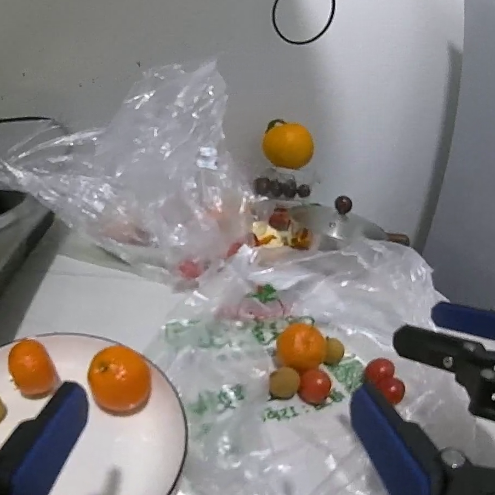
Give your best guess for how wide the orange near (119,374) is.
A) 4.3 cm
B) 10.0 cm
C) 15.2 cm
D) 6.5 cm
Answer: A)
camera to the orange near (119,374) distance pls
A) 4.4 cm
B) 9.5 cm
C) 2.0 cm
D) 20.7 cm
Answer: D)
